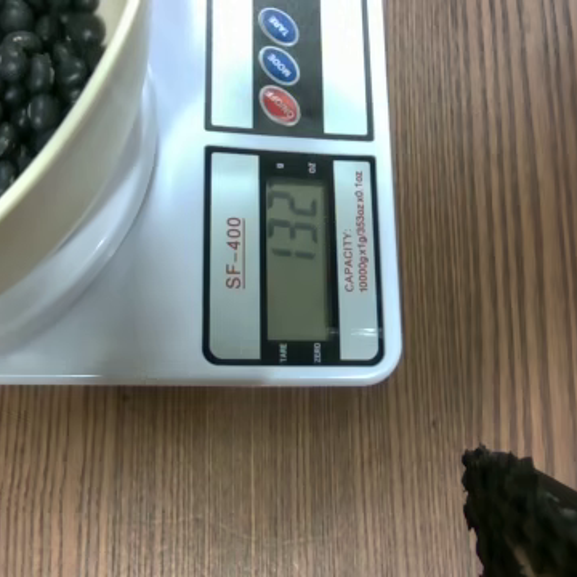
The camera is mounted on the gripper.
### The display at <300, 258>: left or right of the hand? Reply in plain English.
To line up with the display at <300, 258>, the gripper must shift right.

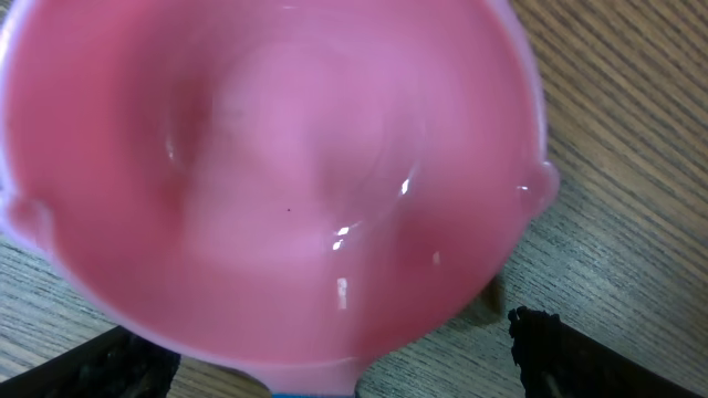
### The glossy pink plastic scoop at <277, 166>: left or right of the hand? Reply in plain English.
To line up with the glossy pink plastic scoop at <277, 166>, the gripper must shift left.

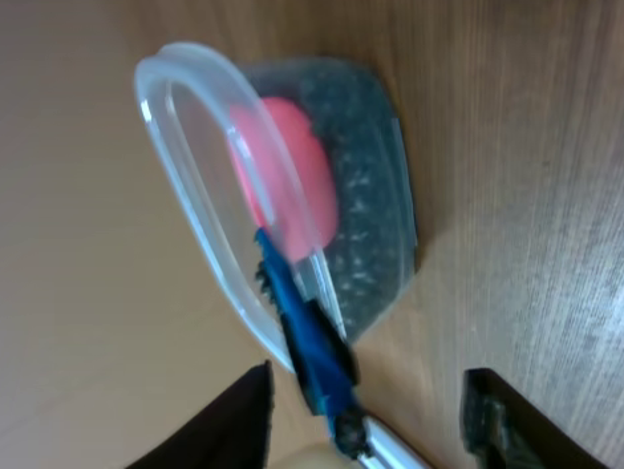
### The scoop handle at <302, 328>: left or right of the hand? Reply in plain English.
To line up with the scoop handle at <302, 328>, the gripper must shift left.

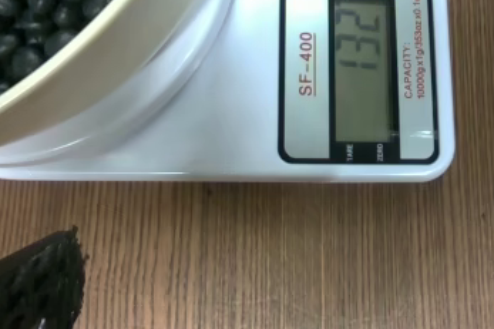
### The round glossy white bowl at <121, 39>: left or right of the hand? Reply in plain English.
To line up with the round glossy white bowl at <121, 39>, the gripper must shift left.

